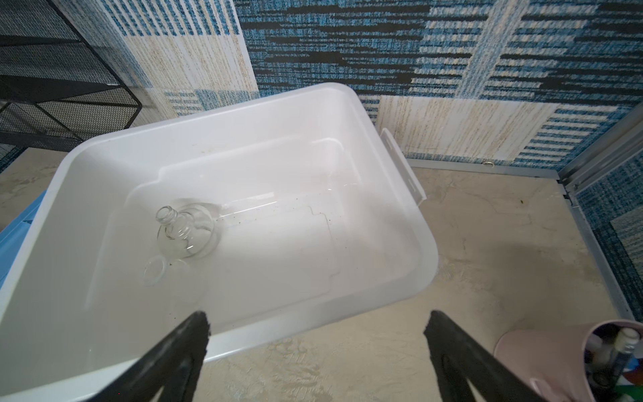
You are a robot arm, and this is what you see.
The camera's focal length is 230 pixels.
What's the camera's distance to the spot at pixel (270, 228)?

370 mm

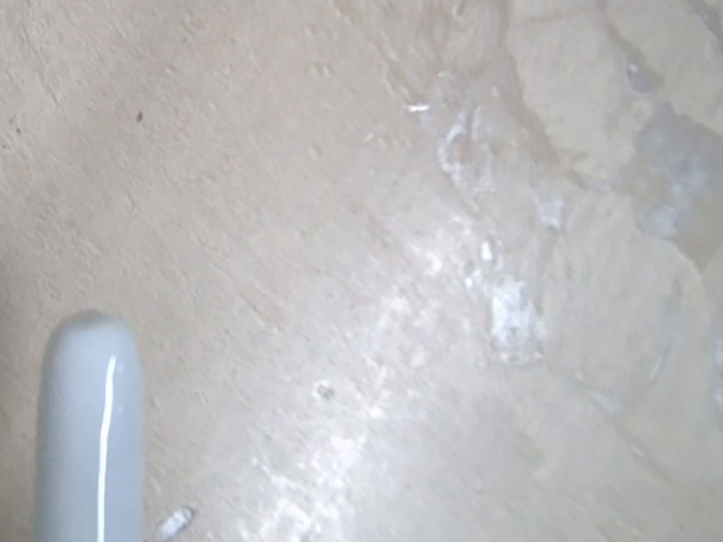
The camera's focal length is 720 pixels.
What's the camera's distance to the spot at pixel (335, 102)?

150 mm

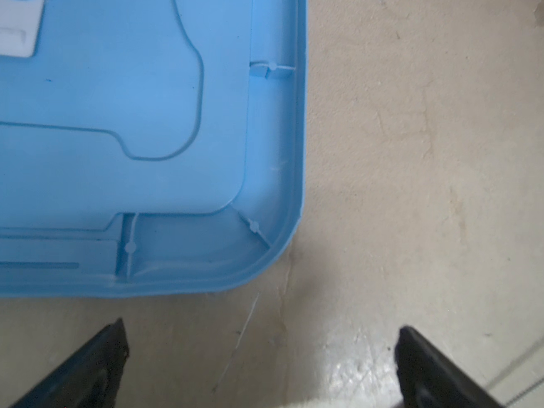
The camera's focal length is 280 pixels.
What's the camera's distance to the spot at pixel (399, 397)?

134 mm

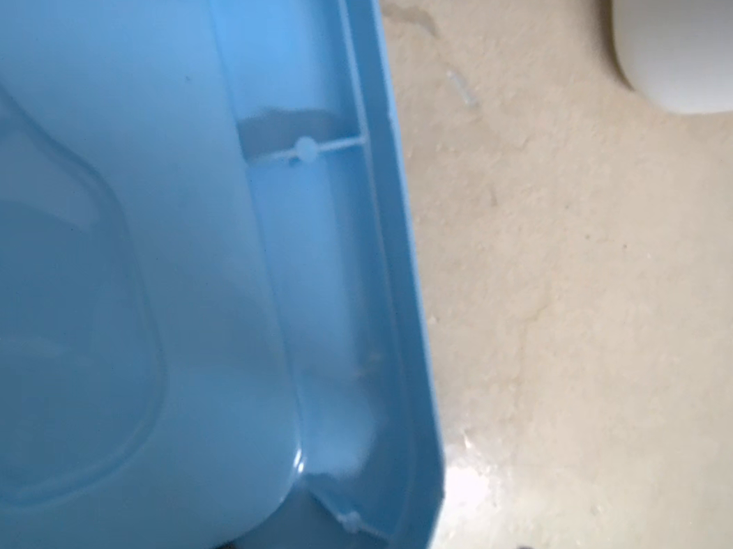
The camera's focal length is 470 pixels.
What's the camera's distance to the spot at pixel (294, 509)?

100 mm

